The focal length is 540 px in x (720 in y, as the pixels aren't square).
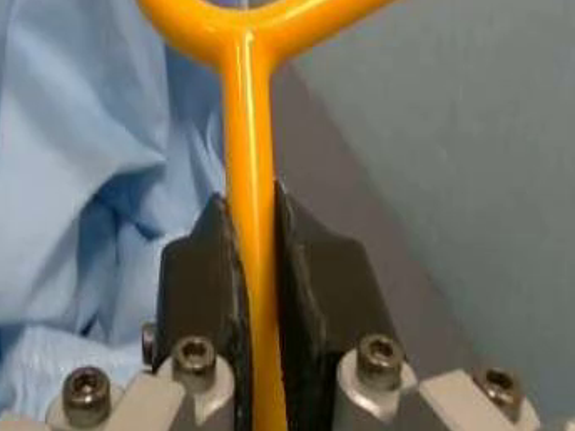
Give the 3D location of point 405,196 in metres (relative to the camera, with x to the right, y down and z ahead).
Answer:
(0.114, -0.014, 0.567)

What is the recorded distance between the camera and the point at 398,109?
0.555 m

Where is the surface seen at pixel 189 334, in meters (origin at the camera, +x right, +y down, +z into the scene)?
(-0.017, 0.016, 0.093)

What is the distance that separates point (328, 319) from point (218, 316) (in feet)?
0.064

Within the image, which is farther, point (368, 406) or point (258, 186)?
point (258, 186)

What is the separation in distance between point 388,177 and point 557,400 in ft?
0.693

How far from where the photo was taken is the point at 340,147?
1.905ft

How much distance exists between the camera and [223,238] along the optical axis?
0.382 feet

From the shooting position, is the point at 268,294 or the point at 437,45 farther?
the point at 437,45

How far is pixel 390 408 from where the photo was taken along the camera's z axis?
88 millimetres

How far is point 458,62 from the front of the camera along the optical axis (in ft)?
1.704

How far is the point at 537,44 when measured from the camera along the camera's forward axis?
485mm

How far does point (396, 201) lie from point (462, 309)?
100 millimetres

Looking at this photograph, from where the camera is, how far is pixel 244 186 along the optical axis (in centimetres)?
12.6

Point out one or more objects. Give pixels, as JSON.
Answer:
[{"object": "hanger", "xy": [249, 134]}]

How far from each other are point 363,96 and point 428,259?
13.9 centimetres

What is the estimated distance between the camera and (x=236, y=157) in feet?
0.418
